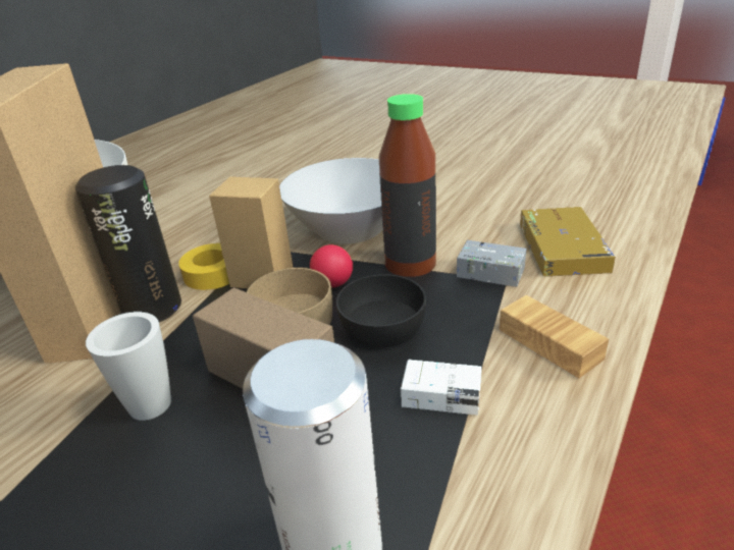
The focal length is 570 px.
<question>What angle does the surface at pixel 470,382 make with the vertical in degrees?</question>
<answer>90</answer>
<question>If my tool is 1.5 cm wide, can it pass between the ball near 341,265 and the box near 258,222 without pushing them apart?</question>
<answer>Yes</answer>
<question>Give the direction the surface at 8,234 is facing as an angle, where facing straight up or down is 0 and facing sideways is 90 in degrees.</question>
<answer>90</answer>
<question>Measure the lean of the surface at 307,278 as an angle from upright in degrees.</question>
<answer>1</answer>
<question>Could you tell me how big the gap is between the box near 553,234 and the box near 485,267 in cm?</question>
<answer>1.4</answer>
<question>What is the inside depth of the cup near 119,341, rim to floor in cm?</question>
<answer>6.0</answer>
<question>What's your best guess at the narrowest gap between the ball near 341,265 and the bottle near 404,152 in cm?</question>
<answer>3.6</answer>
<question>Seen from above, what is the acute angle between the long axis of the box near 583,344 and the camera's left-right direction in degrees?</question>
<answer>53</answer>
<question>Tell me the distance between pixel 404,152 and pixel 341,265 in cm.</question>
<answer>11.5</answer>
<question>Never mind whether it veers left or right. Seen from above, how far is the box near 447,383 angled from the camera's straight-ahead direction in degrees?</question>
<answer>75</answer>
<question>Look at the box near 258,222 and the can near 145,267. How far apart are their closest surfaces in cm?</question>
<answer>4.6</answer>
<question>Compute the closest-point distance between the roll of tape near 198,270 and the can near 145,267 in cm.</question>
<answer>1.6</answer>
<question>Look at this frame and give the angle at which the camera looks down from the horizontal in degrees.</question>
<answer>33</answer>
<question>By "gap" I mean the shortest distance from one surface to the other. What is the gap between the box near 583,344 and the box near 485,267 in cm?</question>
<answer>4.1</answer>
